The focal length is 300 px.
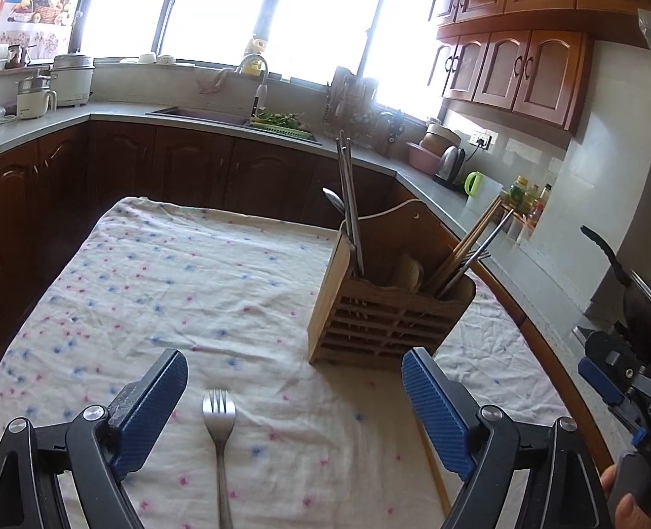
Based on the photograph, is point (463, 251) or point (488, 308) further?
point (488, 308)

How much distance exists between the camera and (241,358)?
11.40 inches

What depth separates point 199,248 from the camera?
0.426 metres

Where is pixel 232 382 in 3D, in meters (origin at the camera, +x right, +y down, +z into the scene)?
(-0.086, 0.112, 0.264)

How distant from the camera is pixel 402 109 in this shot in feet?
5.960

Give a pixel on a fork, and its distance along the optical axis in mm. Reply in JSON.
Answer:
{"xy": [221, 442], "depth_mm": 202}

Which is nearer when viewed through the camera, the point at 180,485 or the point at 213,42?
the point at 180,485

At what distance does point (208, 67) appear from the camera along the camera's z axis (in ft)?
4.453

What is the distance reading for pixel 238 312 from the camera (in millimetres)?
345

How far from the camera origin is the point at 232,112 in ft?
4.970

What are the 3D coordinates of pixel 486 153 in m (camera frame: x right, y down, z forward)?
(0.911, -0.607, 1.445)

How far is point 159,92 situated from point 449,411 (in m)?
1.935

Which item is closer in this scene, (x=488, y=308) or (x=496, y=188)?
(x=488, y=308)

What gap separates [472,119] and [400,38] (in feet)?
2.354

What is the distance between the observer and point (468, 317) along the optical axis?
511 millimetres

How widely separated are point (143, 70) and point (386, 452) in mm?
2012

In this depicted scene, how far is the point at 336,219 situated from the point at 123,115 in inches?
42.37

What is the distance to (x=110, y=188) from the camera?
1.117 m
